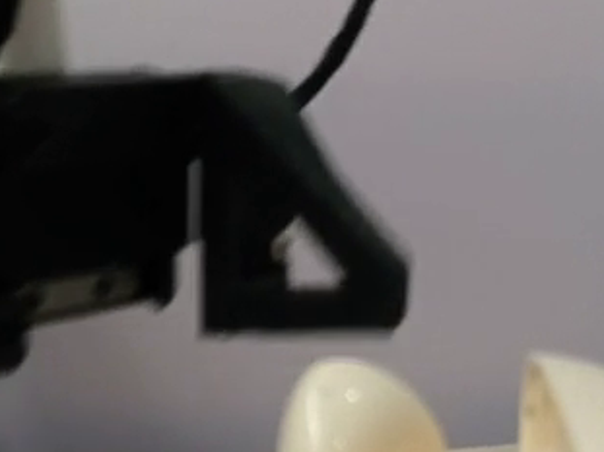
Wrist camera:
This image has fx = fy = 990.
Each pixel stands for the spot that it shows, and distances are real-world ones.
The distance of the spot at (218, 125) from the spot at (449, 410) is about 703 millimeters.
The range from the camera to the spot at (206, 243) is 247 millimeters.
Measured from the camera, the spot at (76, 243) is 239 millimeters away.
